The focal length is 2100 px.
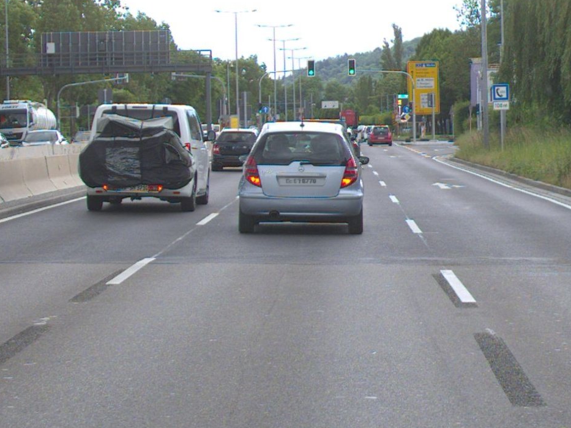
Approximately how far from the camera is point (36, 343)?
48.4 feet

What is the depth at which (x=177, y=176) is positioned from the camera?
34.2 m

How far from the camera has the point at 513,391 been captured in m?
12.2

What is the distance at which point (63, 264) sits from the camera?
22.8 metres

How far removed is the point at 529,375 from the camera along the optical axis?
12926mm

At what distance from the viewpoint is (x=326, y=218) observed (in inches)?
1118

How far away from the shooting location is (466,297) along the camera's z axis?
1867 centimetres
